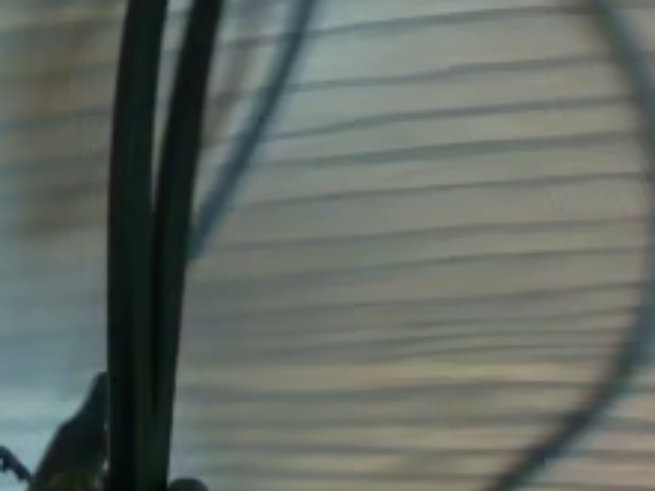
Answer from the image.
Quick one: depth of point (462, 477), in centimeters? 25.6 centimeters.
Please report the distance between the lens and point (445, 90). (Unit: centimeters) 22.8 centimeters.
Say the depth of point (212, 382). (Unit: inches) 9.2 inches.
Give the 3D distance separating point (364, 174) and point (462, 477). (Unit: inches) 3.3 inches.
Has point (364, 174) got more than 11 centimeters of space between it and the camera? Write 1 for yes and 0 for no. 1
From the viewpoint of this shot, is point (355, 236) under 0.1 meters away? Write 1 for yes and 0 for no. 0
